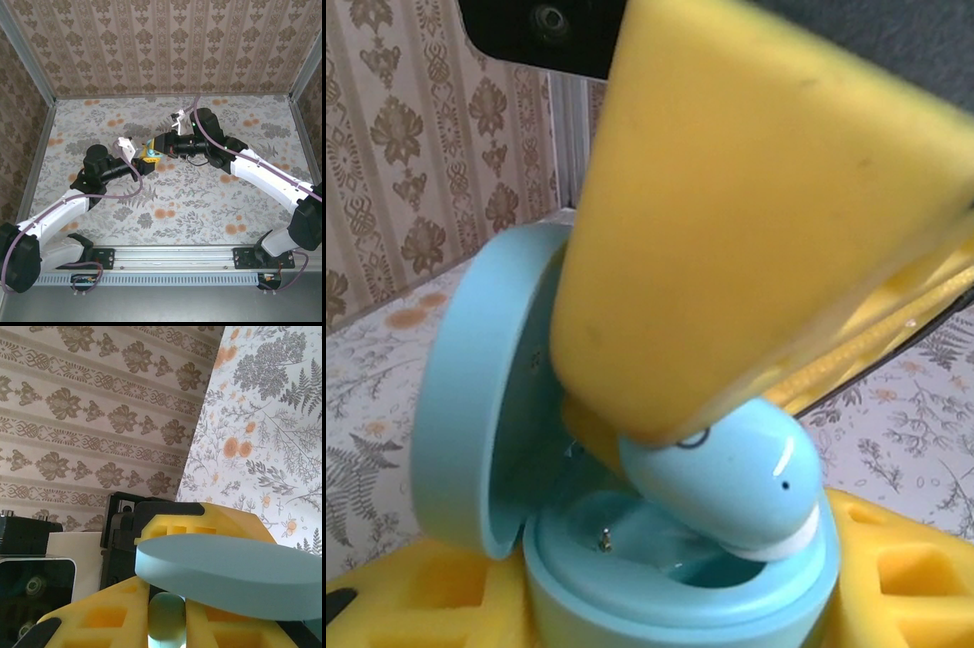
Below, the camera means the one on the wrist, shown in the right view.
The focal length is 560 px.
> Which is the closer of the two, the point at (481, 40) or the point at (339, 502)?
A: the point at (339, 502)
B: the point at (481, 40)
B: the point at (481, 40)
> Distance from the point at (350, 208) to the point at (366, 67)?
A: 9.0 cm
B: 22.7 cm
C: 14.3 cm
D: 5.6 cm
C: 14.3 cm
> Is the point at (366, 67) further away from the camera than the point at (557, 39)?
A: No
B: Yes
B: Yes
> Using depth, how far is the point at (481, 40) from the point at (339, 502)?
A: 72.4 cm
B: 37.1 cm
B: 37.1 cm
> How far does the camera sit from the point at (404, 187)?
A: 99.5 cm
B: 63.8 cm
B: 63.8 cm
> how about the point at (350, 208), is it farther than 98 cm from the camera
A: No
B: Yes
A: No
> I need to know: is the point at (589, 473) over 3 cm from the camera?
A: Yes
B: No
A: Yes
